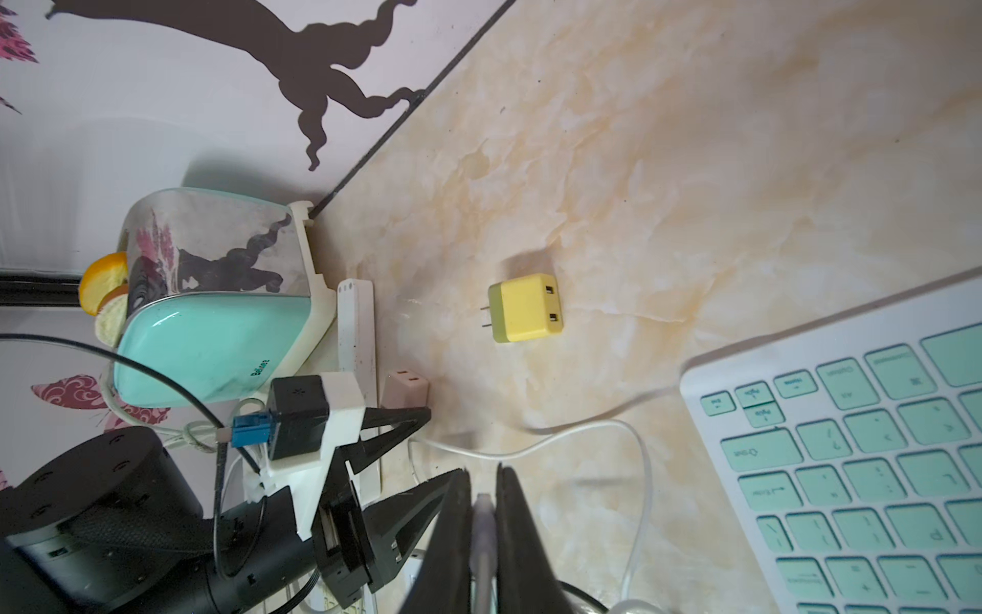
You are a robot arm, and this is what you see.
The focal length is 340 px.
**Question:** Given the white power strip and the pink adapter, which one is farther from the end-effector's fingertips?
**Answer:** The white power strip.

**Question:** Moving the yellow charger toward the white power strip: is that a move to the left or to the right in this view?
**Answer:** Left.

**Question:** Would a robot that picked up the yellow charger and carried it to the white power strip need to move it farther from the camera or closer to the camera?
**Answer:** Farther.

